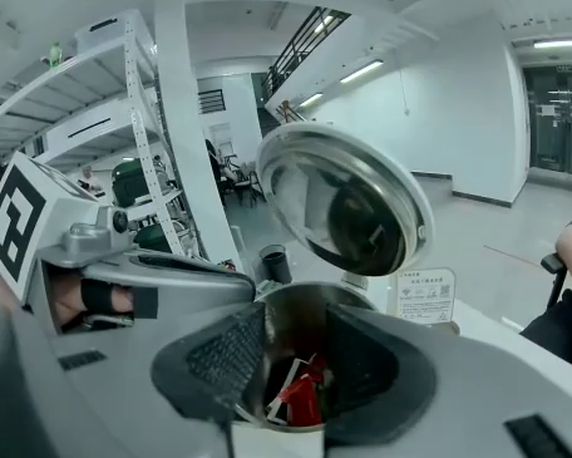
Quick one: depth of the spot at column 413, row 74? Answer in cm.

234.4 cm.

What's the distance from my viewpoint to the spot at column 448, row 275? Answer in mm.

277 mm.

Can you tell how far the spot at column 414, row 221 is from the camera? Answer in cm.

7.7 cm.

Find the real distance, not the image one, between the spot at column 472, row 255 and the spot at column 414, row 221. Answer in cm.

216.4 cm.

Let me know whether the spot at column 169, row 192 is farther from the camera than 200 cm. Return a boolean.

False

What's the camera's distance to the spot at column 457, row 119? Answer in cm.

205.0 cm.

